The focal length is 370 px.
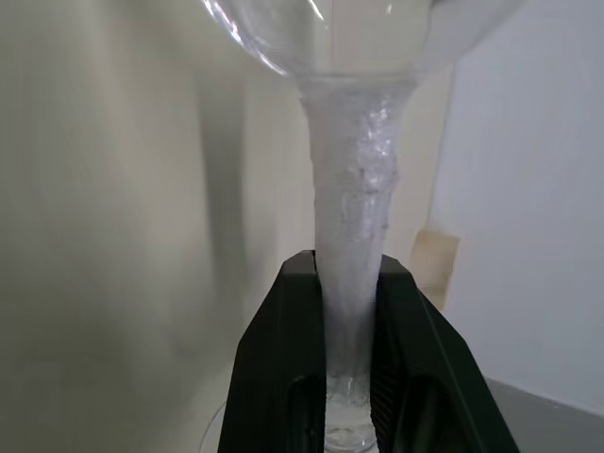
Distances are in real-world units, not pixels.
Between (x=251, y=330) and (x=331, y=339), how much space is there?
1.7 cm

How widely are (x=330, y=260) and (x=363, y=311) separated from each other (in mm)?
12

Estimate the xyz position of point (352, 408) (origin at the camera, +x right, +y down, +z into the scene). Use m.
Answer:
(0.011, 0.038, 0.077)

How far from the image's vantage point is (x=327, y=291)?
71 millimetres

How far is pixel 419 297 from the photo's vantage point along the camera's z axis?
69mm

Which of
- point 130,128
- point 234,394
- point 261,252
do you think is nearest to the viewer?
point 234,394

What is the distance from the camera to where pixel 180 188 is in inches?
3.75

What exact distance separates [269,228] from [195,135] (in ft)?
0.154

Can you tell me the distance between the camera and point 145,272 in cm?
9.0

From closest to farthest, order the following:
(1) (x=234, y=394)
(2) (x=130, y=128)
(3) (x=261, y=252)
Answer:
1. (1) (x=234, y=394)
2. (2) (x=130, y=128)
3. (3) (x=261, y=252)

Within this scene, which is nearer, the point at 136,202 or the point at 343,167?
the point at 343,167

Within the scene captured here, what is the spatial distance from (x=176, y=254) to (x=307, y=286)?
0.044 m

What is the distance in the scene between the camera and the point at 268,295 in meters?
0.069

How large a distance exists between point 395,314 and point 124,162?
64mm

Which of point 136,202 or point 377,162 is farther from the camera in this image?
point 136,202

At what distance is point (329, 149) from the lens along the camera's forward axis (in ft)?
0.202

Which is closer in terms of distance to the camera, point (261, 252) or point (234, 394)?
point (234, 394)

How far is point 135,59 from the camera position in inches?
3.10

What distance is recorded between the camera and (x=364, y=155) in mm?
60

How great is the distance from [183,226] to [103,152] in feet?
0.094

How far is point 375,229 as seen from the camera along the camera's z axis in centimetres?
6.6

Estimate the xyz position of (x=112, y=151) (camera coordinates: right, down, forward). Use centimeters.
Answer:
(-3.9, -1.6, 7.8)

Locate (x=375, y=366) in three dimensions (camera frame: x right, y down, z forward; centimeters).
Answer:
(1.4, 2.6, 6.9)
